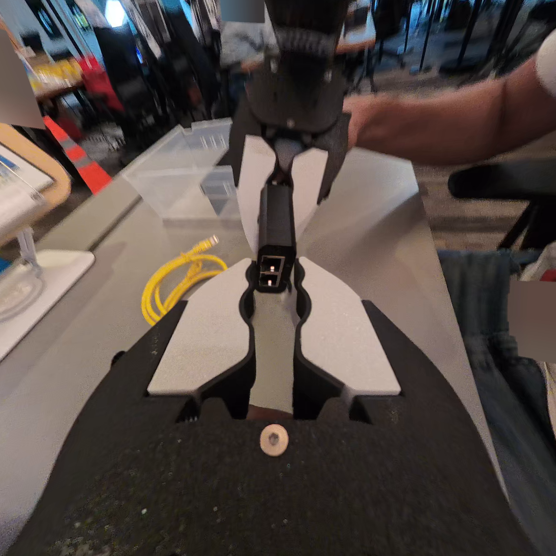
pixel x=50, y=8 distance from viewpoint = 374.6 cm.
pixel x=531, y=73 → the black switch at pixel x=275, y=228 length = 37.2 cm.
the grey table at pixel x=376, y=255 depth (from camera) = 31.7 cm.
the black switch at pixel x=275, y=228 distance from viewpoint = 13.1 cm.
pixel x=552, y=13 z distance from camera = 193.9 cm.
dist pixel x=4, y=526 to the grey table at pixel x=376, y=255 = 45.7 cm.
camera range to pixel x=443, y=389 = 6.3 cm.
